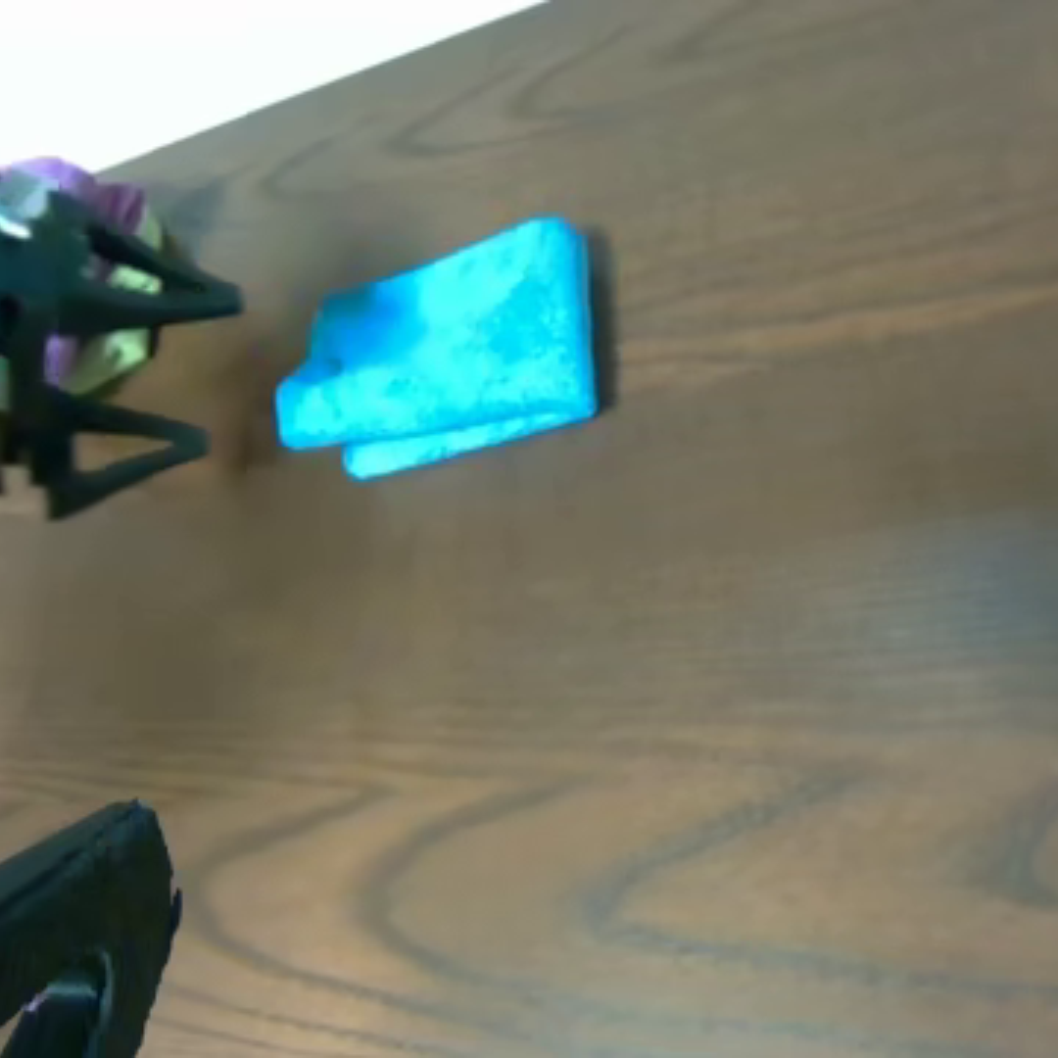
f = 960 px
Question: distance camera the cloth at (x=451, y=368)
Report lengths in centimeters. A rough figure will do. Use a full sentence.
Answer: The range from the camera to the cloth at (x=451, y=368) is 44 cm.

